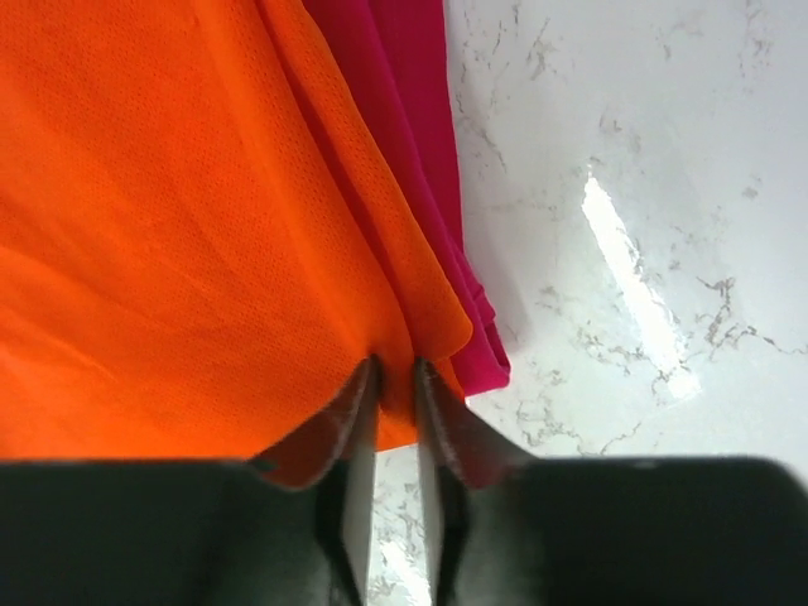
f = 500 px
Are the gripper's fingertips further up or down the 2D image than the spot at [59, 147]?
down
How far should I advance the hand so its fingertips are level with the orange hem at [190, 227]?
43 mm
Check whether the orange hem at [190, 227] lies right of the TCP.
nope
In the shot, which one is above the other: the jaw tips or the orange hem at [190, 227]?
the orange hem at [190, 227]
